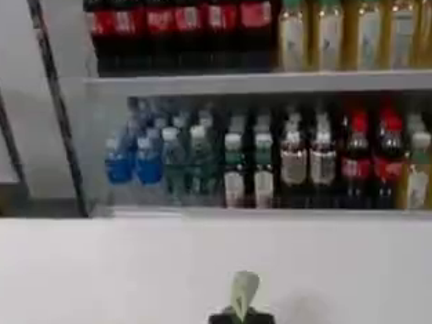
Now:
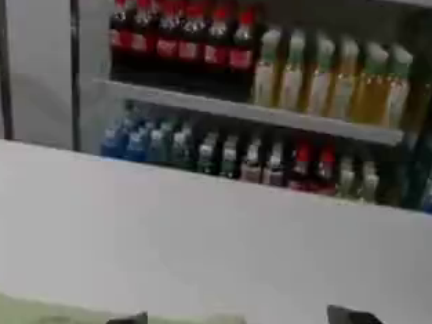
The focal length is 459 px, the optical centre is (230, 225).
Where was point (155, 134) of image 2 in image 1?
[167, 134]
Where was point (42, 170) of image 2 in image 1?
out of view
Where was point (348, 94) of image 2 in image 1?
[409, 31]
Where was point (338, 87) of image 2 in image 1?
[395, 25]
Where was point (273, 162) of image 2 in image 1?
[321, 139]
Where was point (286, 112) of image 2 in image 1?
[329, 73]
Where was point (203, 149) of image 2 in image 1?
[229, 140]
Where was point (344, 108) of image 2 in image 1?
[406, 51]
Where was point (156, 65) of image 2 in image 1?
[151, 46]
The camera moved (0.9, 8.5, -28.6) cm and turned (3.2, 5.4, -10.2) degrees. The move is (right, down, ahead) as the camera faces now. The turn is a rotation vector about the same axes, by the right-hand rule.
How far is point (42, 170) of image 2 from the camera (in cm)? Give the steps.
Same point in image 1: out of view, so can't triangulate
Depth by eye ≈ 58.0 cm
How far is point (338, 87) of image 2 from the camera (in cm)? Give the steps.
Same point in image 1: (395, 25)
Lens distortion: small
Without the rotation = (395, 25) rotated by (-3.2, -5.4, 10.2) degrees = (374, 87)
Disparity in x = 374 - 338 = 36 px
Pixels from centre = 374 - 230 = 144 px
Depth = (focal length · move right - pixels from centre · move ahead) / disparity = (459 · 0.9 - 144 · (-28.6)) / 36 = (413.1 - (-4118.4)) / 36 = 4531.5 / 36 = 125.9 cm
